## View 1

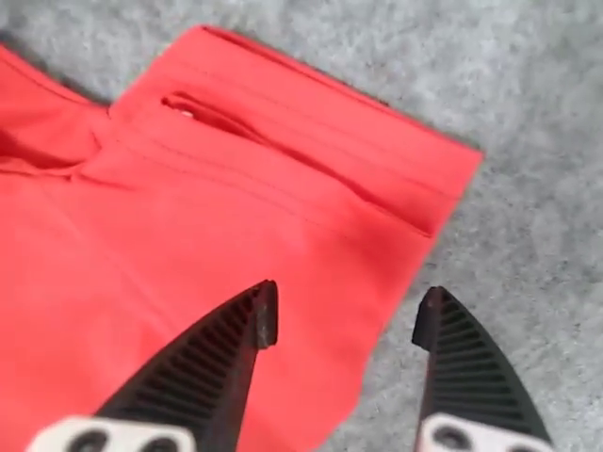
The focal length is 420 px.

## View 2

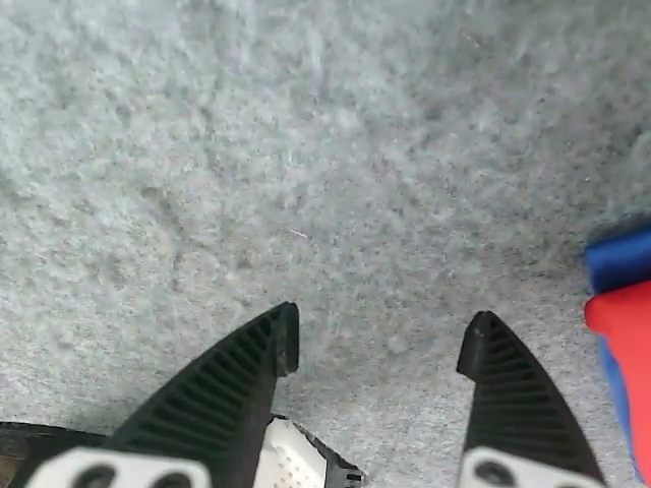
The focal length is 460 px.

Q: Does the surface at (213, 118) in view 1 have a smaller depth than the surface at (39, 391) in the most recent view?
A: Yes.
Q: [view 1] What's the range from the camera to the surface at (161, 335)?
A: 17.2 centimeters.
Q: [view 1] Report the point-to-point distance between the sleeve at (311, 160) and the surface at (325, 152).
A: 0.6 centimeters.
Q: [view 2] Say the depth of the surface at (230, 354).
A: 10.7 centimeters.
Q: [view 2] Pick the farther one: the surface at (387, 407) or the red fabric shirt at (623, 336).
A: The surface at (387, 407).
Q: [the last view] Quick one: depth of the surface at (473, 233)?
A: 17.8 centimeters.
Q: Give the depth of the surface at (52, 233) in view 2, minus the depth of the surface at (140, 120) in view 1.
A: 5.5 centimeters.
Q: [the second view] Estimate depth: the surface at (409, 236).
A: 18.1 centimeters.
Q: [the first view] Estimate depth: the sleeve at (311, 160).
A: 15.1 centimeters.
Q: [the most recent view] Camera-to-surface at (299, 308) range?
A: 20.9 centimeters.
